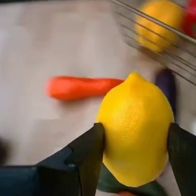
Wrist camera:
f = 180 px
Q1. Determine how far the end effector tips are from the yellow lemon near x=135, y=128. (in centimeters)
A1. 1.3

